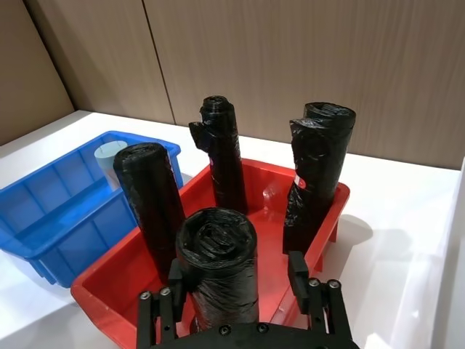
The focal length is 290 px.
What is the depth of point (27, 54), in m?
0.707
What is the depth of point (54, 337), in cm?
28.6
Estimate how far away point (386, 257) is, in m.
0.314
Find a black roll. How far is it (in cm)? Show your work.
Location: (218, 255)
Opposite edges: (178, 269), (256, 267)
Apparent size = sqrt((256 - 178)^2 + (269 - 267)^2) = 78 px
Actual size ≈ 4.2 cm
Distance from the camera = focal length * actual size / apparent size = 290 * 4.2 / 78 = 15.6 cm
